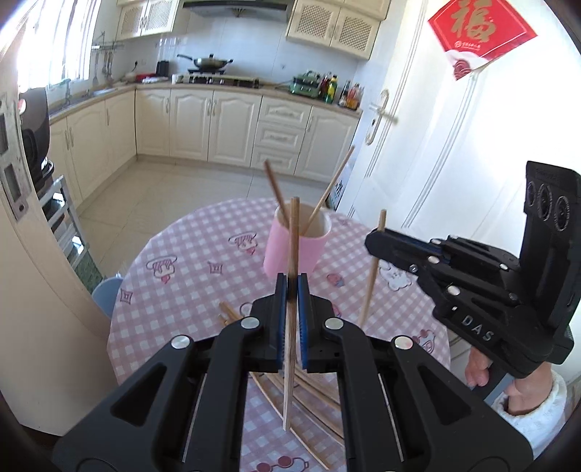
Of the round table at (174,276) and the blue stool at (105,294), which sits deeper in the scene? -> blue stool
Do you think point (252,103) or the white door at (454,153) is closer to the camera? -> white door at (454,153)
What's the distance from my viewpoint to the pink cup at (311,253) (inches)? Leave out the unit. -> 11.6
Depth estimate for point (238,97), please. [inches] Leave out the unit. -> 60.4
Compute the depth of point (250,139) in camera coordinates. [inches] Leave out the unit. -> 69.8
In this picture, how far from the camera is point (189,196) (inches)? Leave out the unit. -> 60.9
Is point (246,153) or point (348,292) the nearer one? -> point (348,292)
